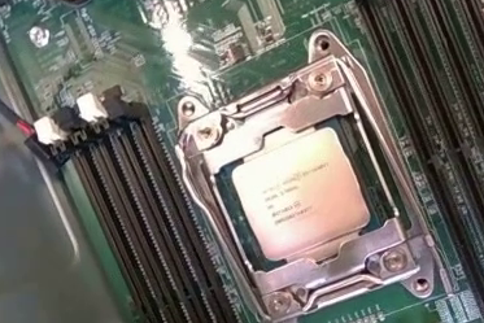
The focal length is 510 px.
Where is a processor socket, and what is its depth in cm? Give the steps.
Pixel: (297, 178)
Endpoints: (213, 232), (400, 152)
Size in pixels = √((400 - 213)² + (232 - 152)²) = 203 px
Actual size ≈ 7.6 cm
Depth = focal length × actual size / size in pixels = 510 × 7.6 / 203 = 19.1 cm
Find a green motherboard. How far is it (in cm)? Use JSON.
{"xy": [205, 9], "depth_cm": 18.9}
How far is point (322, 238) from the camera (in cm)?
18.5
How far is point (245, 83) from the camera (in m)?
0.19
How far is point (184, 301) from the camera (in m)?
0.20
